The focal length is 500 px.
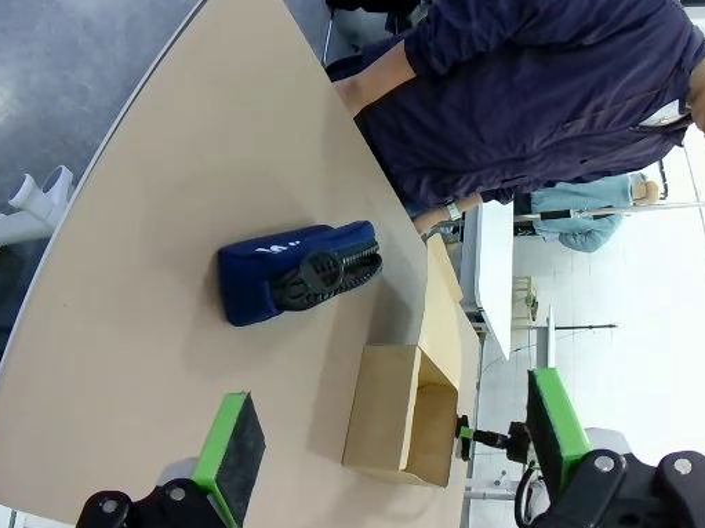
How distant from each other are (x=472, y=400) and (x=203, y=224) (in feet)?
3.40

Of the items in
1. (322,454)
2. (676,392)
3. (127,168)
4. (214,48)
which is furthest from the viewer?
(676,392)

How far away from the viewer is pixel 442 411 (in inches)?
34.37

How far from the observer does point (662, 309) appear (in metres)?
4.08

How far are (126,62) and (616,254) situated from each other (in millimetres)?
4751

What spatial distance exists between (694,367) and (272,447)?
4.50 m

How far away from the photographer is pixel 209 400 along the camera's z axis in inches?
17.40

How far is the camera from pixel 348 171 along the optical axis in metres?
0.71

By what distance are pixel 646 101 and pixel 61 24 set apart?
1345mm

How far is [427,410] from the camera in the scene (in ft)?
2.90

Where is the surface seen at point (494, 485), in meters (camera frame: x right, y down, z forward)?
(0.798, 1.284, 2.598)

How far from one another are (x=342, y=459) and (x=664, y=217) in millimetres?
5135

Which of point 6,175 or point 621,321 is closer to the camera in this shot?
point 6,175

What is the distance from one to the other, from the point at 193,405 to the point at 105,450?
0.10 m

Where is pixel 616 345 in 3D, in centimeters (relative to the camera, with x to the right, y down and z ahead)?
(242.4, 77.1, 413.7)

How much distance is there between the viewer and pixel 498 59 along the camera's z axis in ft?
2.35

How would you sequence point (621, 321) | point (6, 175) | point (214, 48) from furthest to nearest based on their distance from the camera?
point (621, 321), point (6, 175), point (214, 48)

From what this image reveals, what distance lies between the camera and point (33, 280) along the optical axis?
0.971 ft

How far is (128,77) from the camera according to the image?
1.27 metres

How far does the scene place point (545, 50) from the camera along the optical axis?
2.244 feet

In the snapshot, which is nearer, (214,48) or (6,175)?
(214,48)

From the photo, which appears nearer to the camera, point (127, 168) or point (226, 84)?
point (127, 168)

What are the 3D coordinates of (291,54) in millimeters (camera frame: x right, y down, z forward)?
(-79, -261, 585)
